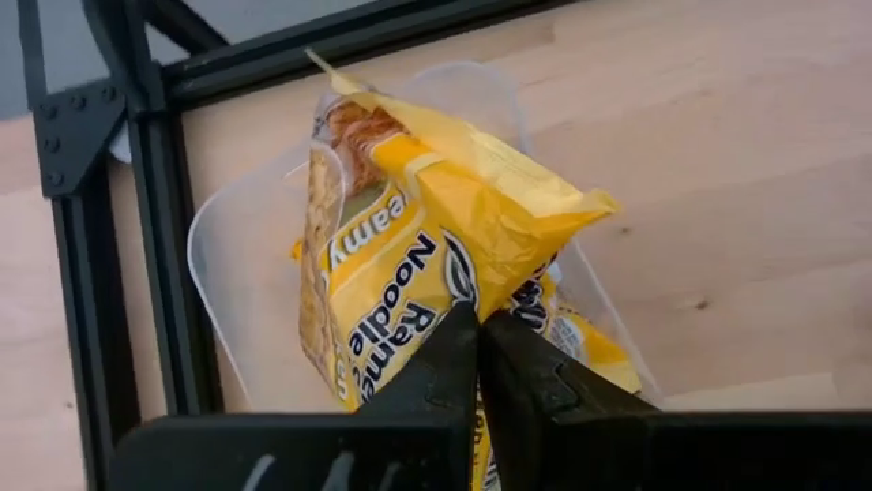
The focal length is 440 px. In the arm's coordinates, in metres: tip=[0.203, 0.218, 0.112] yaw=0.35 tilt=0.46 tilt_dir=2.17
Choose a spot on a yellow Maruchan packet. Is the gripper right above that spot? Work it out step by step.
Yellow Maruchan packet: pixel (443, 218)
Spot straight below the gripper: (488, 309)
Offset right in the image ≈ -0.008 m
Offset up in the image ≈ 0.025 m
Image right, in the arm's axes = (cos(yaw), sin(yaw)) = (cos(0.35), sin(0.35)) = (0.939, 0.343)
Image up, in the arm's axes = (-sin(yaw), cos(yaw)) = (-0.343, 0.939)
Move = offset right × image right + offset up × image up = -0.008 × (0.939, 0.343) + 0.025 × (-0.343, 0.939) = (-0.016, 0.021) m
New position = tip + move = (0.203, 0.218) + (-0.016, 0.021) = (0.187, 0.239) m
Length of the move = √((-0.016)² + 0.021²) = 0.026 m
Lined up (within 0.02 m)? 0.026 ≥ 0.02, so no
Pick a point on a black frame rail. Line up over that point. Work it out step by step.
Black frame rail: pixel (141, 100)
Spot straight below the gripper: (488, 309)
Offset right in the image ≈ -0.186 m
Offset up in the image ≈ 0.112 m
Image right, in the arm's axes = (cos(yaw), sin(yaw)) = (cos(0.35), sin(0.35)) = (0.939, 0.343)
Image up, in the arm's axes = (-sin(yaw), cos(yaw)) = (-0.343, 0.939)
Move = offset right × image right + offset up × image up = -0.186 × (0.939, 0.343) + 0.112 × (-0.343, 0.939) = (-0.213, 0.041) m
New position = tip + move = (0.203, 0.218) + (-0.213, 0.041) = (-0.010, 0.259) m
Length of the move = √((-0.213)² + 0.041²) = 0.217 m
Lined up to begin with (within 0.02 m)? 0.217 ≥ 0.02, so no
